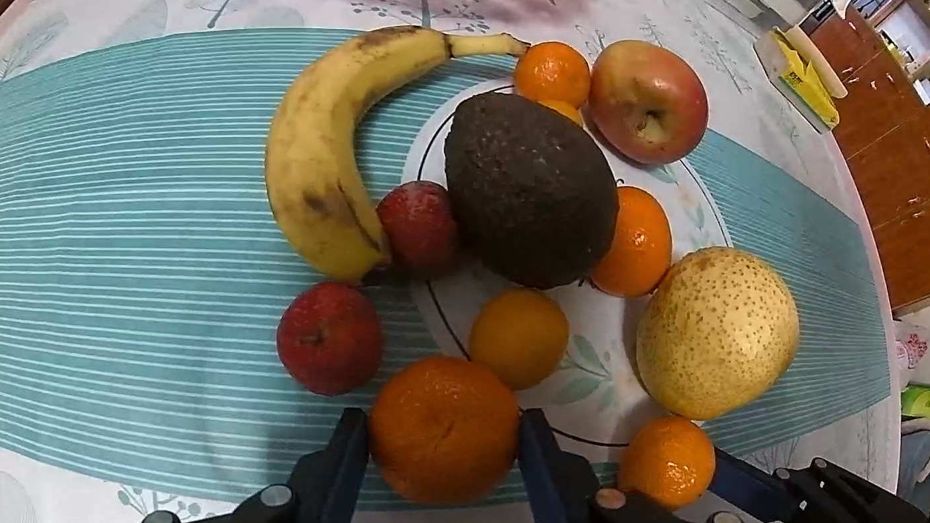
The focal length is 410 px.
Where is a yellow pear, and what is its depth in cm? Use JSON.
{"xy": [715, 342], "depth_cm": 10.9}
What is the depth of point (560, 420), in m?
0.152
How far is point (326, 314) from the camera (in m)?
0.112
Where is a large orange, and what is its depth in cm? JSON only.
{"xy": [444, 427], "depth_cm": 10.4}
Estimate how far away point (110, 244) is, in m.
0.127
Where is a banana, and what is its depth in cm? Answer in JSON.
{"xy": [332, 147], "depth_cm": 12.5}
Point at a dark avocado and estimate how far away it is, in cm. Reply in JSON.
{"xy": [529, 192], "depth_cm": 11.4}
